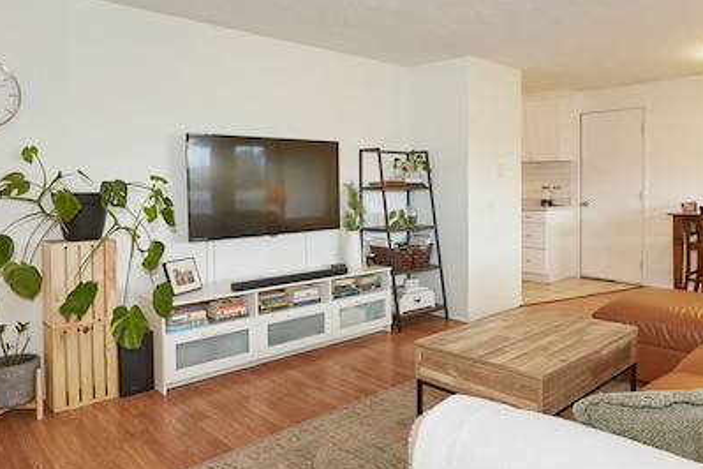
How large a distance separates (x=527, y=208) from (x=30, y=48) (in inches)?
193

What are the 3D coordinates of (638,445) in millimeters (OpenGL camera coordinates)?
(482, -352, -846)

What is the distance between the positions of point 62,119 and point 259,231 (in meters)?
1.33

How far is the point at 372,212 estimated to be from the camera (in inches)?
183

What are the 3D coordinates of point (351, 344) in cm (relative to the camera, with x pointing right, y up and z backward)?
(2, -81, -396)

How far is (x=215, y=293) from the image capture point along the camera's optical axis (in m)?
3.38

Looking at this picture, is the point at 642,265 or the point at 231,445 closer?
the point at 231,445

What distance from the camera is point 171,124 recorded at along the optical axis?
3.51 meters

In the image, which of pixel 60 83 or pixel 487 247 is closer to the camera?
pixel 60 83

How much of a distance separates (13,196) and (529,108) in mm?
5337

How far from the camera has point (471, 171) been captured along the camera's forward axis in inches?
171

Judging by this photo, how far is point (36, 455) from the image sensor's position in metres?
2.54

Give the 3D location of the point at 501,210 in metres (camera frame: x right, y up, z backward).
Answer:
(1.39, 0.22, -4.70)

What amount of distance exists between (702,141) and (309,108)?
400 centimetres

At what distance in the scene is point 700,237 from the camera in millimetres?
4390

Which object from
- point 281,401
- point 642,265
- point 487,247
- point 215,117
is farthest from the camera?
point 642,265

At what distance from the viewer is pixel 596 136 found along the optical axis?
583 cm

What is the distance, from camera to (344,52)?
4.27 meters

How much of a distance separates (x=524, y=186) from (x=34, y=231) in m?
5.36

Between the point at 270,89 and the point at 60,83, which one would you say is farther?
the point at 270,89

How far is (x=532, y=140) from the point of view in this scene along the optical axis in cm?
624

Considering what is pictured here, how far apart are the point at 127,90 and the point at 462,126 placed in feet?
8.21

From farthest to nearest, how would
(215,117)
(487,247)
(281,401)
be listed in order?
(487,247)
(215,117)
(281,401)
